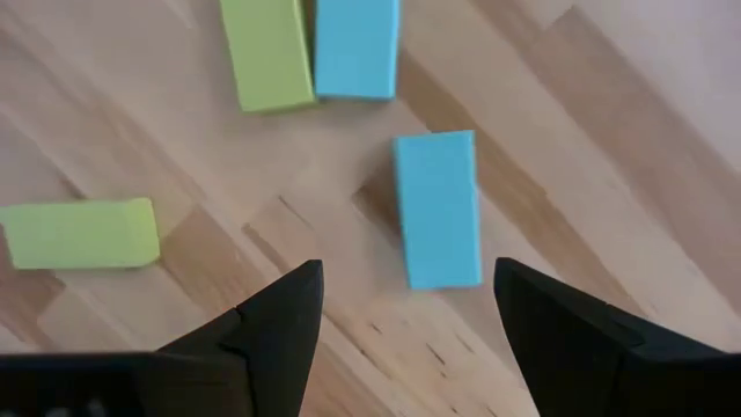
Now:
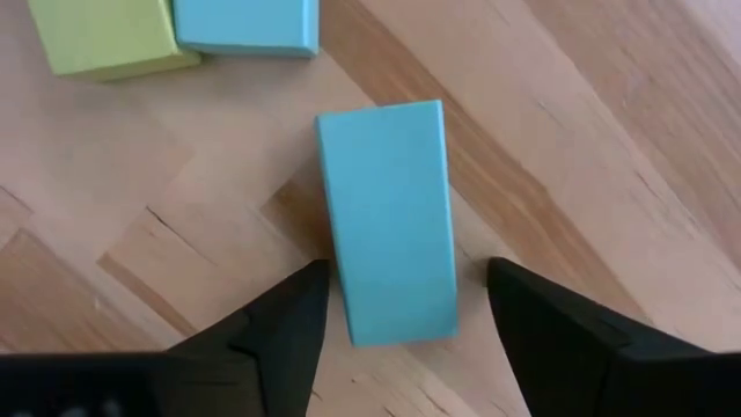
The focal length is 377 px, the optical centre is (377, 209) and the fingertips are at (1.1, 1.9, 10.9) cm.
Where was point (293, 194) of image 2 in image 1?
[373, 187]
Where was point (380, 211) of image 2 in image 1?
[431, 199]
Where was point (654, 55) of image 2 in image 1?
[615, 99]
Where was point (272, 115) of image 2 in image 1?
[362, 137]
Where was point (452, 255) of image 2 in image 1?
[476, 230]
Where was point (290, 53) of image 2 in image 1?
[377, 99]
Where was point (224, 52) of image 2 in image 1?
[337, 98]
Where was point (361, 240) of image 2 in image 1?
[418, 216]
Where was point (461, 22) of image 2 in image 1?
[486, 78]
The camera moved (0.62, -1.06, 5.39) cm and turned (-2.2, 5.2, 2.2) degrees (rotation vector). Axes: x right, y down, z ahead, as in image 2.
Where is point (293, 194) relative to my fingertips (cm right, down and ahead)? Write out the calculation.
In image 1: (373, 187)
Lens distortion: small
With the camera's turn undone = (373, 187) rotated by (2.2, -5.2, -2.2) degrees = (337, 173)
Parallax in x = 337 - 293 = 44 px
Pixels from centre = 337 - 377 = -40 px
Depth = (focal length * move right - pixels from centre * move ahead) / parallax = (377 * 0.62 - (-40) * 5.39) / 44 = (233.74 - (-215.6)) / 44 = 449.34 / 44 = 10.2 cm
Right of the camera = (x - centre x) * depth / focal length = (293 - 377) * 10.2 / 377 = -2.3 cm
Down from the camera = (y - centre y) * depth / focal length = (194 - 209) * 10.2 / 377 = -0.4 cm
Offset = (right, down, depth) - fingertips = (-2.3, -0.4, 10.2) - (1.1, 1.9, 10.9) = (-3.4, -2.3, -0.7) cm
Would closing now pinch that exact spot? no
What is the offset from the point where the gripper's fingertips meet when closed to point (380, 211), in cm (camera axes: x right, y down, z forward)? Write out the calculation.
In image 1: (431, 199)
Lens distortion: small
With the camera's turn undone = (431, 199) rotated by (2.2, -5.2, -2.2) degrees = (396, 183)
Parallax in y = 183 - 211 = -28 px
Pixels from centre = 183 - 209 = -26 px
Depth = (focal length * move down - pixels from centre * move ahead) / parallax = (377 * (-1.06) - (-26) * 5.39) / (-28) = (-399.62 - (-140.14)) / (-28) = -259.48 / (-28) = 9.3 cm
Right of the camera = (x - centre x) * depth / focal length = (380 - 377) * 9.3 / 377 = 0.1 cm
Down from the camera = (y - centre y) * depth / focal length = (211 - 209) * 9.3 / 377 = 0.0 cm
Offset = (right, down, depth) - fingertips = (0.1, 0.0, 9.3) - (1.1, 1.9, 10.9) = (-1.0, -1.9, -1.6) cm
Would closing now pinch that exact spot? no
